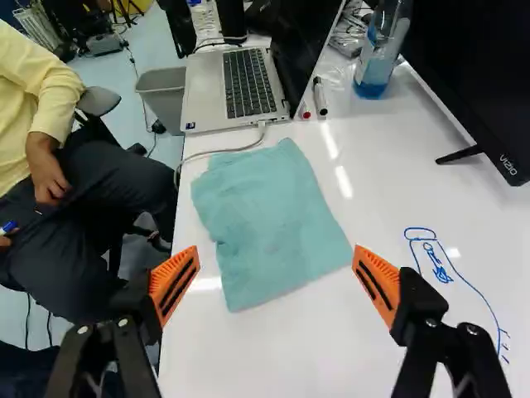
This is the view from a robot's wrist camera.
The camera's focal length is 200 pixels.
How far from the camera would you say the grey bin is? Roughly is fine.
123 cm
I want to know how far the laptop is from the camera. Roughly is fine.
46 cm
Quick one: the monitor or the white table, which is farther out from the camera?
the monitor
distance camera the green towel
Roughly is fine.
27 cm
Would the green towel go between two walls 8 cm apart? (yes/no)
no
